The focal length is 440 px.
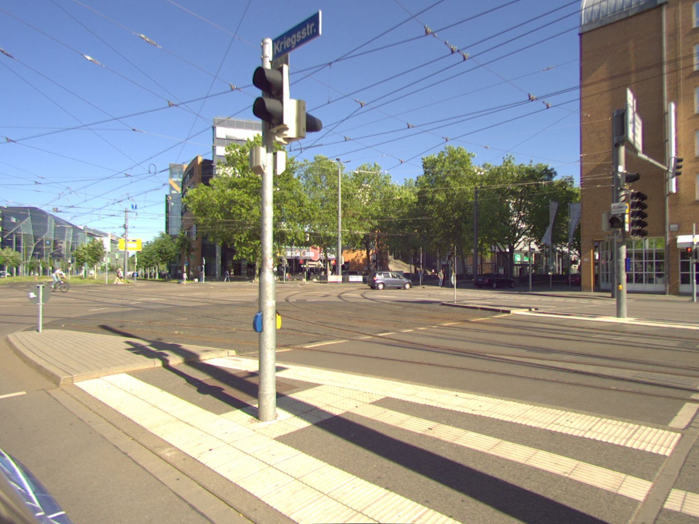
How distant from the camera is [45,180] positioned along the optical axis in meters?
24.0

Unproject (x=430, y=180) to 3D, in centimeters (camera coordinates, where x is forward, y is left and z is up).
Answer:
(6273, -1173, 1157)

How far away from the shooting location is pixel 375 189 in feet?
245

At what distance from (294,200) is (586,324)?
53346 mm

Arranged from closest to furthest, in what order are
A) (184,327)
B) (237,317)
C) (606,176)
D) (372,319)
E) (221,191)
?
1. (184,327)
2. (372,319)
3. (237,317)
4. (606,176)
5. (221,191)

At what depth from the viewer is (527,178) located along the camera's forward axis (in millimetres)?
60886

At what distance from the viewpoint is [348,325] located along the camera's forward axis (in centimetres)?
1185

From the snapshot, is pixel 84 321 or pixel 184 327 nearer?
pixel 184 327

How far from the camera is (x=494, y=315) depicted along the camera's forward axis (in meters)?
14.3

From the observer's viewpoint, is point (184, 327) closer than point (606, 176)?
Yes

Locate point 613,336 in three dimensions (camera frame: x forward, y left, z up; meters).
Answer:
(9.72, -6.02, -1.64)

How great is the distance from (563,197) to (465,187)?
12889 mm

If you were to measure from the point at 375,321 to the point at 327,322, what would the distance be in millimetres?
1383

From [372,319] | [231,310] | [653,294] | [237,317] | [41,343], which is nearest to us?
[41,343]

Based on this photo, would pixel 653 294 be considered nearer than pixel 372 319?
No

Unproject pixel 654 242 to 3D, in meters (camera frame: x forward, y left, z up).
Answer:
(29.13, -20.92, 1.30)

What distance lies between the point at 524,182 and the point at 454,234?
17.5m

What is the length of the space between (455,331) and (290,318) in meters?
5.65

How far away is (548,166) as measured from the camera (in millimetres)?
61102

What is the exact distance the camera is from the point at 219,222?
60.5m

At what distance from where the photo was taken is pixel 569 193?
6521 centimetres

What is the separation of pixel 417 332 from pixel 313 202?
5957cm

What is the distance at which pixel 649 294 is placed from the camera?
95.5ft
